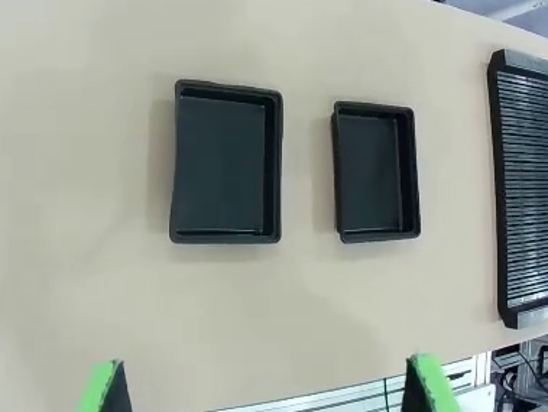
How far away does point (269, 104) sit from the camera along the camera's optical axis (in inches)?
25.46

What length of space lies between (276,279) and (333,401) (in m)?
0.33

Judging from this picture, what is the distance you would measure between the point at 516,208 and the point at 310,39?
46.6cm

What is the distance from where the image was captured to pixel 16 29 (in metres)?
0.53

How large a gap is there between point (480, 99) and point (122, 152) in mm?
600

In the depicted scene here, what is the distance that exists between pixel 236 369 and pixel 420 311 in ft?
1.00

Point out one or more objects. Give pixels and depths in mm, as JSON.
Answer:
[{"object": "long black ribbed rack", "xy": [529, 192], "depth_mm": 860}]

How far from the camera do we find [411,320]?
0.76 metres

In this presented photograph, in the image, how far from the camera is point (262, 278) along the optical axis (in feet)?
2.16

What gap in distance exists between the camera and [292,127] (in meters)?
0.68

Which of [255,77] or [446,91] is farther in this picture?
[446,91]

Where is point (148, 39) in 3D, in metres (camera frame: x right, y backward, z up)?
(-0.153, -0.600, 0.203)

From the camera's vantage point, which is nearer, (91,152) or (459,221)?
(91,152)

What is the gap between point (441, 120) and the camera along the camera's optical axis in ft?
2.61

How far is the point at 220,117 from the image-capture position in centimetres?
63.7

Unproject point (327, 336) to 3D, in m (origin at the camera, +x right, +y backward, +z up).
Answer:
(0.074, -0.697, -0.178)

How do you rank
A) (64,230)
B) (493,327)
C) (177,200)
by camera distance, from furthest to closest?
(493,327)
(177,200)
(64,230)

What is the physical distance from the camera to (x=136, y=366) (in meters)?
0.59
